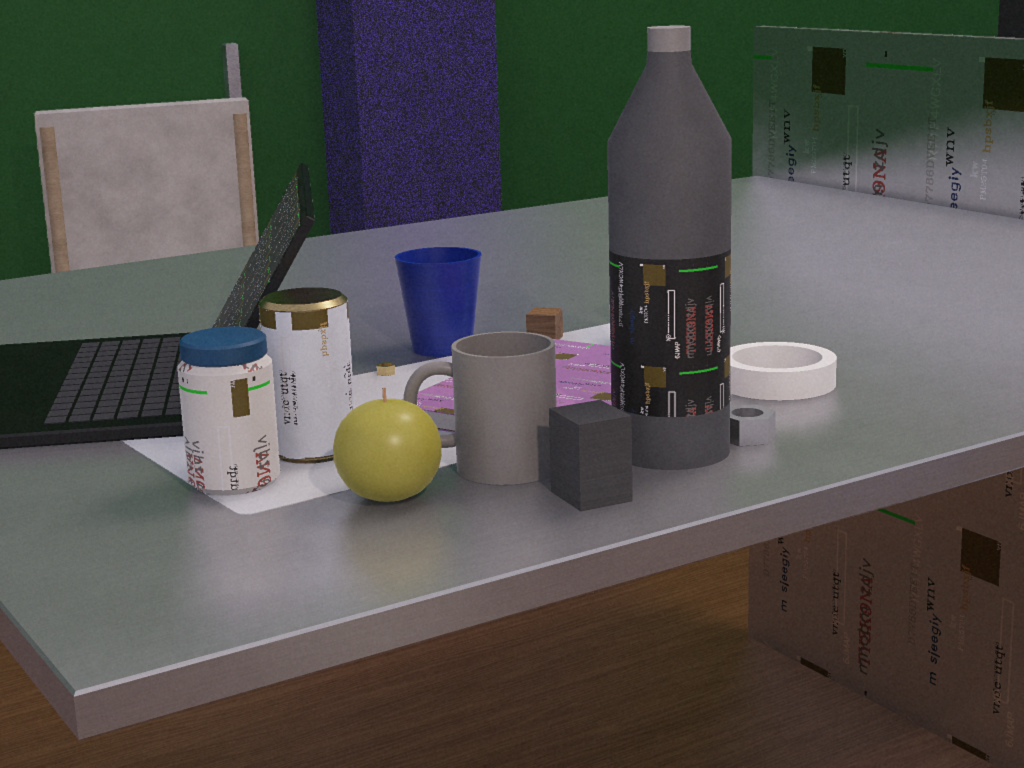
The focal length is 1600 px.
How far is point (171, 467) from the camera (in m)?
1.197
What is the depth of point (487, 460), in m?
1.134
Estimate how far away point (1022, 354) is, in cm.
142.9
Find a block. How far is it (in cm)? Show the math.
Location: (591, 454)
Opposite edges: (590, 401), (591, 508)
Size in pixels = √((591 - 590)² + (508 - 401)²) = 107 px
Physical size ≈ 7.5 cm
Depth = focal length × physical size / size in pixels = 1600 × 7.5 / 107 = 112.1 cm
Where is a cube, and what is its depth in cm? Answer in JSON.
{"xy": [545, 322], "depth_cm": 151.1}
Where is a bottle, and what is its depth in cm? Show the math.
Location: (671, 262)
Opposite edges: (669, 26), (669, 469)
Size in pixels = 469 - 26 = 443 px
Physical size ≈ 31.3 cm
Depth = focal length × physical size / size in pixels = 1600 × 31.3 / 443 = 113.0 cm
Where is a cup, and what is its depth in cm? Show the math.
Location: (439, 296)
Opposite edges: (403, 302), (476, 302)
Size in pixels = 476 - 403 = 73 px
Physical size ≈ 6.7 cm
Depth = focal length × physical size / size in pixels = 1600 × 6.7 / 73 = 146.8 cm
